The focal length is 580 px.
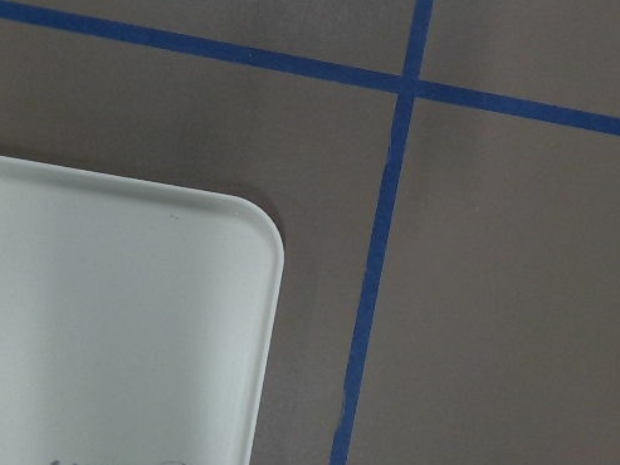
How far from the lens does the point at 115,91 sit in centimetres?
32.7

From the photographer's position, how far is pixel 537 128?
0.346 metres

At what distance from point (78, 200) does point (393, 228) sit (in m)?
0.181

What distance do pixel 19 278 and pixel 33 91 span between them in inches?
4.17

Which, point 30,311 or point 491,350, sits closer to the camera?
point 30,311

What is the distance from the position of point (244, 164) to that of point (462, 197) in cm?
12.9

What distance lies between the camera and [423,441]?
35.0 cm

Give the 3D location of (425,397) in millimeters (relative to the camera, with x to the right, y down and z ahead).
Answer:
(70, 100, 349)

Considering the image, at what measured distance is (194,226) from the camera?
0.331m

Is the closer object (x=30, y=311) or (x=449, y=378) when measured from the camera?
(x=30, y=311)

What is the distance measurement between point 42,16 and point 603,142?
0.332 metres

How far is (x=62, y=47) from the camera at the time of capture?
32.3 centimetres

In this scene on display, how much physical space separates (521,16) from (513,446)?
25.7 cm

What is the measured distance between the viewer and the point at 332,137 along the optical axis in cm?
33.7

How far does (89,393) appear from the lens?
33.2 centimetres

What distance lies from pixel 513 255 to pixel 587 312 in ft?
0.191

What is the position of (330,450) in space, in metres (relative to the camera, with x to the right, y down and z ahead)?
(0.012, 0.131, 0.347)

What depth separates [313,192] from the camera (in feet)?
1.109

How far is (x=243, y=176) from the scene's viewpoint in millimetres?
335

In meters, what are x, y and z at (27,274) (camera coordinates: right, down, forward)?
(-0.161, 0.024, 0.326)
